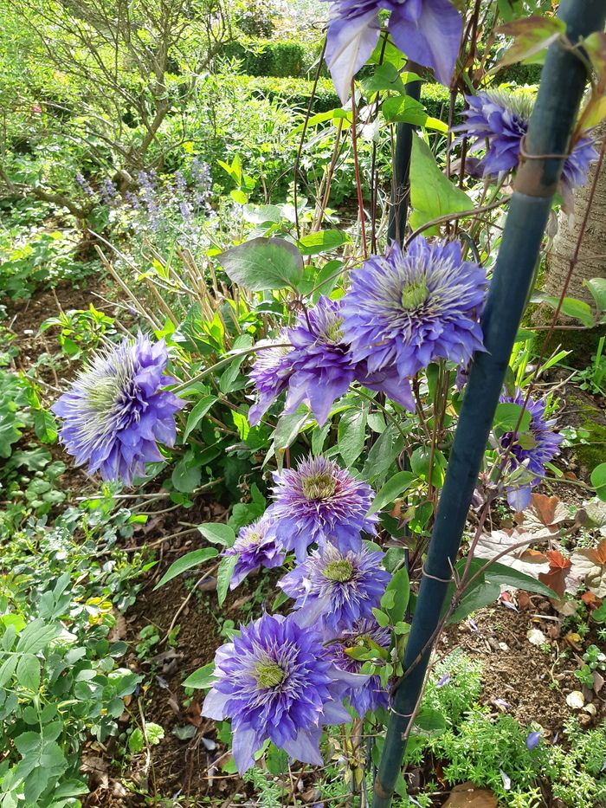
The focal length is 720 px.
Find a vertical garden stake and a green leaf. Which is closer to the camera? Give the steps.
Vertical garden stake: pixel (402, 167), depth ≈ 90.5 cm
Green leaf: pixel (432, 189), depth ≈ 71.0 cm
Comparison: 71.0 < 90.5
Closer to the camera: green leaf
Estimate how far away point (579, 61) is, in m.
0.58
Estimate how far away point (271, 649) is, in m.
0.94
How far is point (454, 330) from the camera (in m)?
0.68
